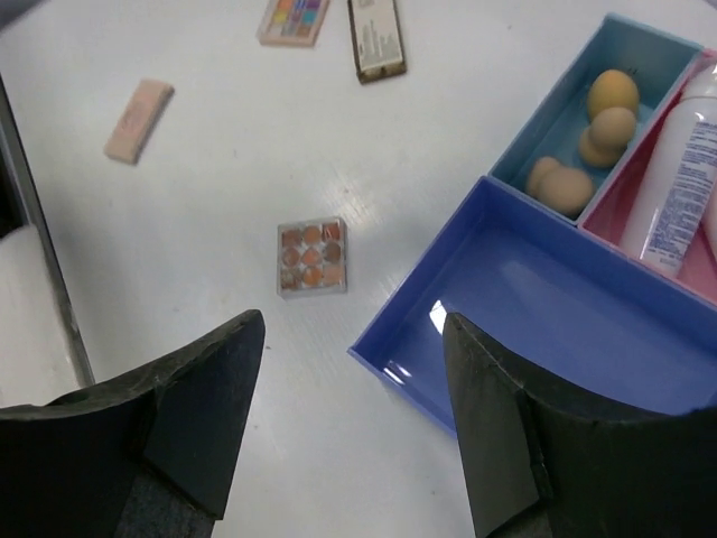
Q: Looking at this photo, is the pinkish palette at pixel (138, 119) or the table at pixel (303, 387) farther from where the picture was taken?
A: The pinkish palette.
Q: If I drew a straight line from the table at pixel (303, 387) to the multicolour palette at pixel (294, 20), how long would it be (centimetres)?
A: About 41.3 cm.
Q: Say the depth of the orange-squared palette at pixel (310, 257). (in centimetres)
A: About 41.9 cm.
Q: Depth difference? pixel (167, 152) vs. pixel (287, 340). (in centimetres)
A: About 9.7 cm.
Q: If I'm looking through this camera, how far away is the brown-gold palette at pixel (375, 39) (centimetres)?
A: About 46.6 cm.
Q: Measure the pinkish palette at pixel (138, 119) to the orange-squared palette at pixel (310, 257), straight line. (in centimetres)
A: About 29.4 cm.
